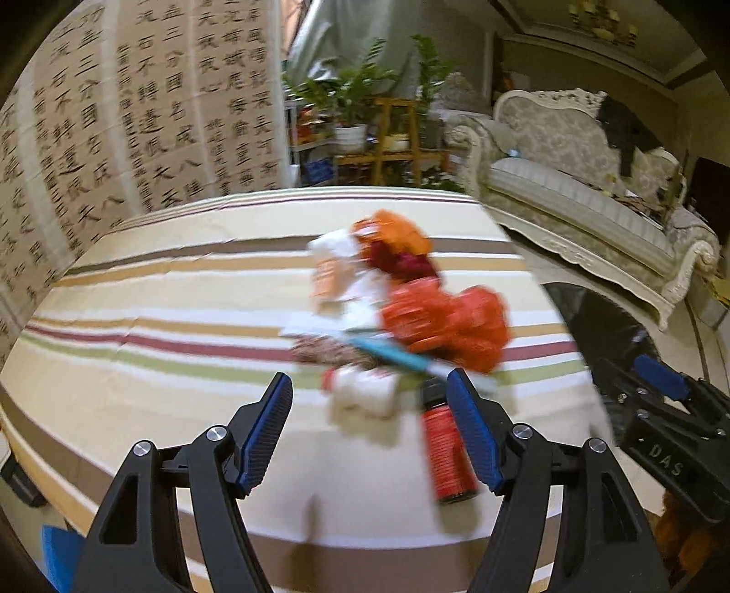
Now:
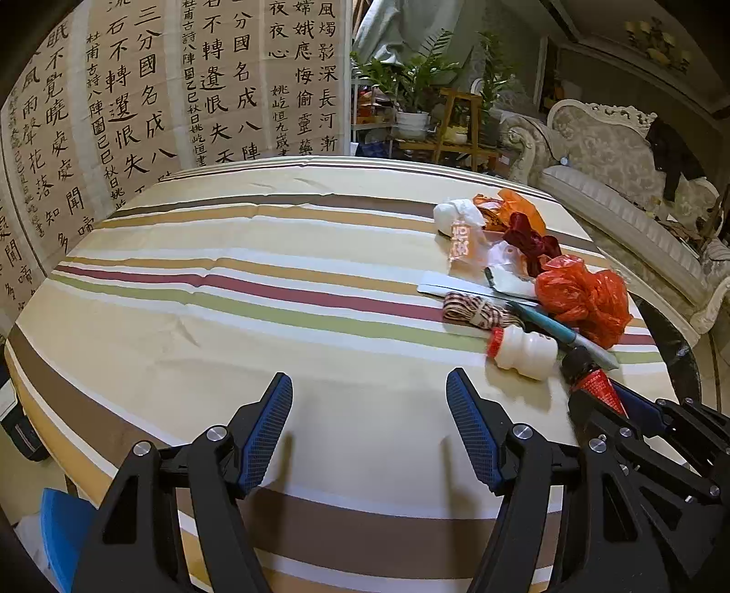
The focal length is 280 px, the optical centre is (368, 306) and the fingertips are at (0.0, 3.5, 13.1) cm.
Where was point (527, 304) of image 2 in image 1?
[376, 338]
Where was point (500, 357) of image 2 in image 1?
[335, 397]
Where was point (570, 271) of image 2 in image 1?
[418, 298]
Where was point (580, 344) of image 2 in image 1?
[436, 374]
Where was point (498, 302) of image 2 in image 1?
[347, 339]
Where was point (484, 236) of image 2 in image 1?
[353, 266]
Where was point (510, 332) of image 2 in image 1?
[339, 373]
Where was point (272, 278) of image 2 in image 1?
[171, 333]
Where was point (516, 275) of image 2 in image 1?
[374, 306]
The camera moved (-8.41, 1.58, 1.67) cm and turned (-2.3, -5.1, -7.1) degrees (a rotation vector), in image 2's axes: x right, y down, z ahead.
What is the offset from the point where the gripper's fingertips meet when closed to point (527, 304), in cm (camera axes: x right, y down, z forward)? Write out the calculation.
Match in image 1: (376, 338)
Lens distortion: too large to triangulate
Depth by eye: about 15.8 cm
Right of the camera: about 10.2 cm
Down from the camera: about -0.1 cm
Offset = (right, down, depth) - fingertips = (10.2, -0.1, 15.8) - (0.0, 3.5, 13.1) = (10.2, -3.6, 2.7) cm
Between the fingers? no
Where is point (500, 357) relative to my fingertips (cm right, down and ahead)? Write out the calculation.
Match in image 1: (335, 397)
Lens distortion: too large to triangulate
Depth by eye: about 13.9 cm
Right of the camera: about 7.2 cm
Down from the camera: about 2.8 cm
Offset = (right, down, depth) - fingertips = (7.2, 2.8, 13.9) - (0.0, 3.5, 13.1) = (7.2, -0.7, 0.8) cm
Between the fingers? no
